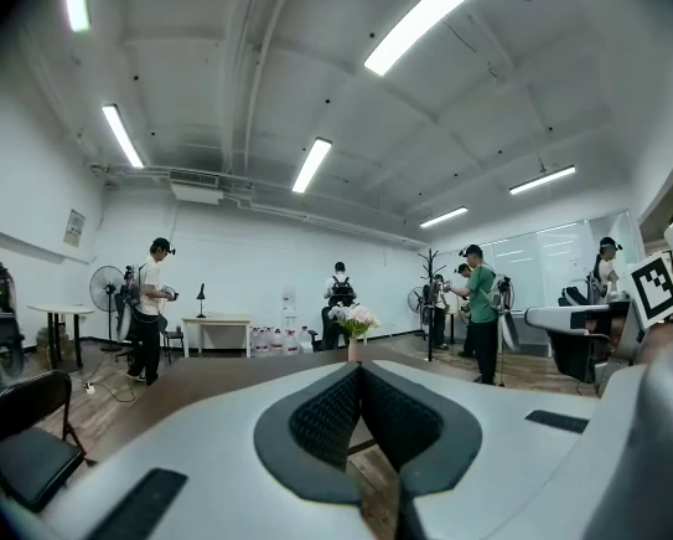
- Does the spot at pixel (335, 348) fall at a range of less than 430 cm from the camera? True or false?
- True.
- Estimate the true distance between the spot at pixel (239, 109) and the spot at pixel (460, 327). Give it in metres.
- ~5.693 m.
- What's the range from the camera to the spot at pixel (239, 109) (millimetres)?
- ~1967 mm.
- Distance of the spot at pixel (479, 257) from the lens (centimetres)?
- ~171.1 cm.
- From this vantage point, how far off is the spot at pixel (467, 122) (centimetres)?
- ~206.1 cm.
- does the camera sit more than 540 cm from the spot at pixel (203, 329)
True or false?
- False.
